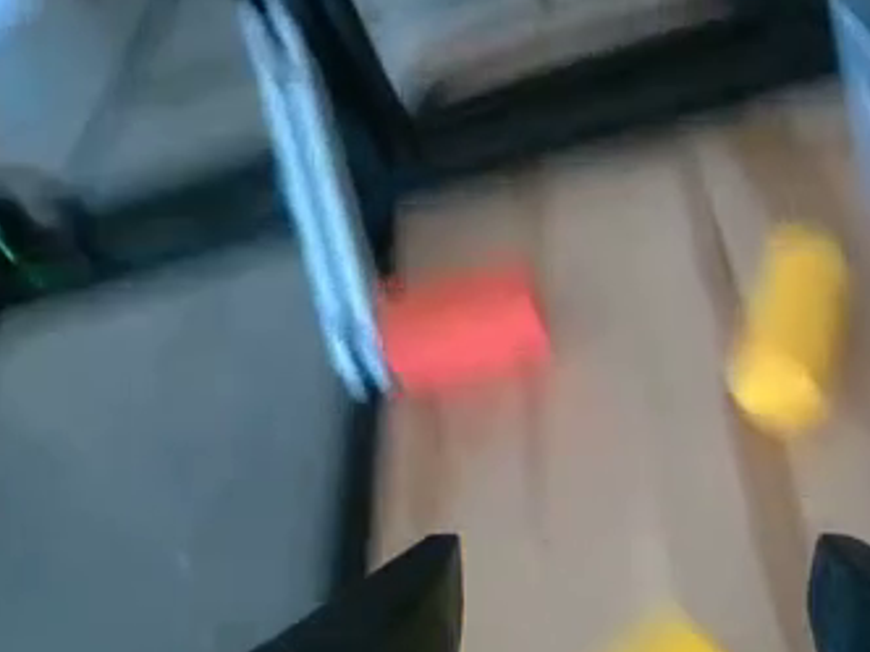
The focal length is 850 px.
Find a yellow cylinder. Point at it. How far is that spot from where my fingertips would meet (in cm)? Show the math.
Where the fingertips would meet: pixel (642, 573), depth ~ 10.9 cm
Yellow cylinder: pixel (787, 360), depth ~ 26.7 cm
Forward = object depth - fingertip depth = 26.7 - 10.9 = 15.8 cm
Right of the fingertips ~ 6.1 cm
Down from the fingertips ~ -4.0 cm
Distance = sqrt(forward**2 + right**2 + down**2) = sqrt(15.8**2 + 6.1**2 + (-4.0)**2) = 17.4 cm
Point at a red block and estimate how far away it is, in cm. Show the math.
Pixel: (459, 323)
Opposite edges: (383, 347), (538, 310)
Size in the image = sqrt((538 - 383)**2 + (347 - 310)**2) = 159 px
Actual size ~ 6.3 cm
Depth = focal length * actual size / size in the image = 850 * 6.3 / 159 = 33.7 cm
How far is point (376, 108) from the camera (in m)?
0.379
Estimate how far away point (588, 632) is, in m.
0.248
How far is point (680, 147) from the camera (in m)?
0.372
